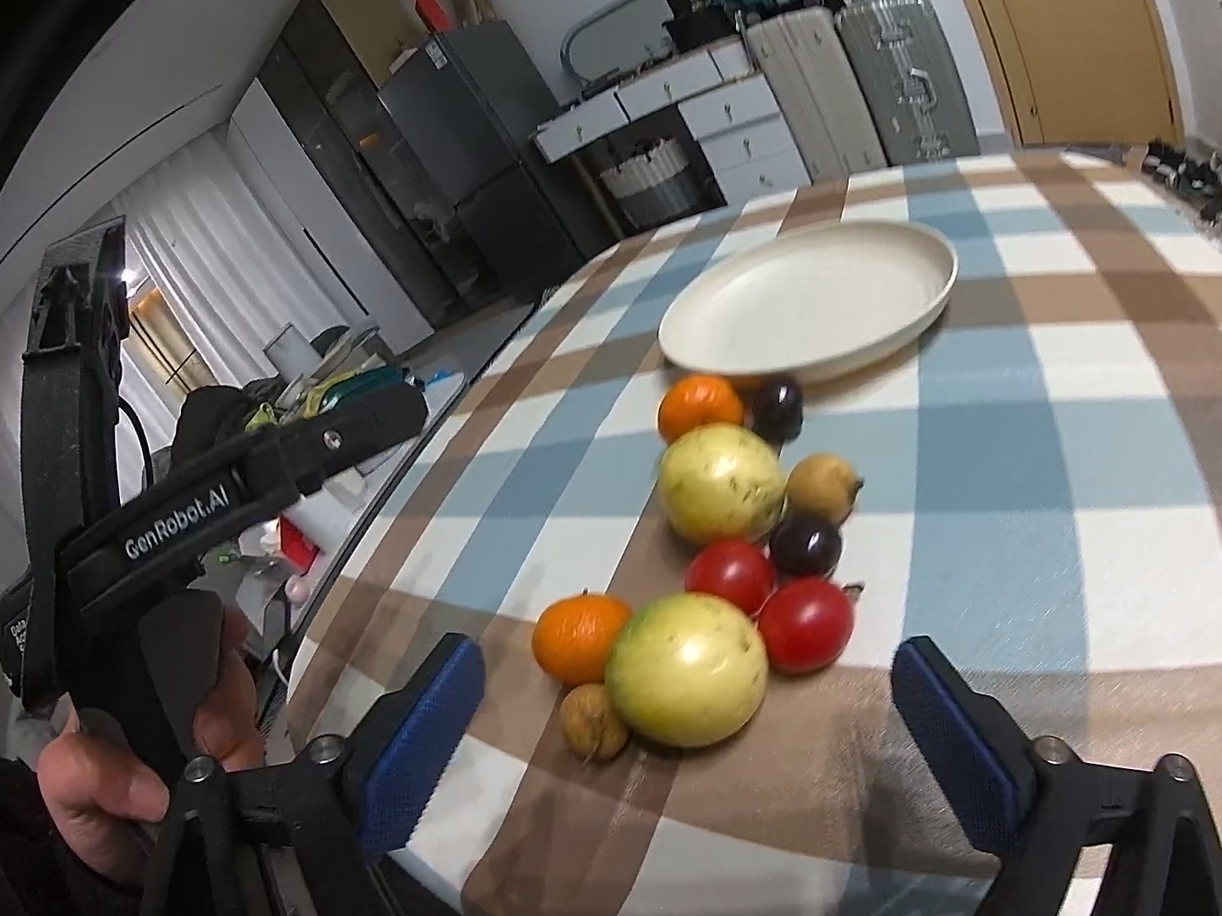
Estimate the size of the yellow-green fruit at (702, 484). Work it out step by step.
Real size: about 4.7 cm
Edges: (659, 489), (782, 477)
Apparent size = sqrt((782 - 659)^2 + (489 - 477)^2) = 124 px
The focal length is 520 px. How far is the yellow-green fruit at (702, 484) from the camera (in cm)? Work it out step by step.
Depth = focal length * real size / apparent size = 520 * 4.7 / 124 = 19.7 cm
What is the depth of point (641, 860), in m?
0.14
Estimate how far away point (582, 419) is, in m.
0.35
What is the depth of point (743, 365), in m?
0.30
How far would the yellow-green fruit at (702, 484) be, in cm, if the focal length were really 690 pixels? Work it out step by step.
Depth = focal length * real size / apparent size = 690 * 4.7 / 124 = 26.2 cm
